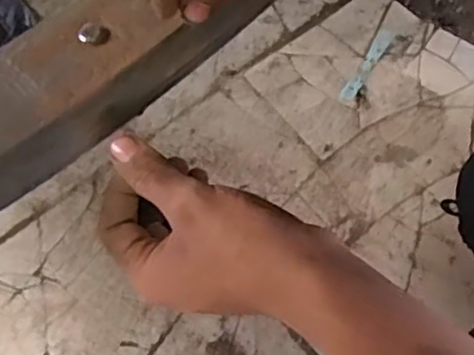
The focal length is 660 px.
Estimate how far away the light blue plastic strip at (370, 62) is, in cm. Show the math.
Opposite edges: (391, 31), (344, 103)
True size ~ 8.7 cm
Size in the image = sqrt((391 - 344)**2 + (103 - 31)**2) = 86 px
Distance from the camera = focal length * true size / size in the image = 660 * 8.7 / 86 = 66.8 cm
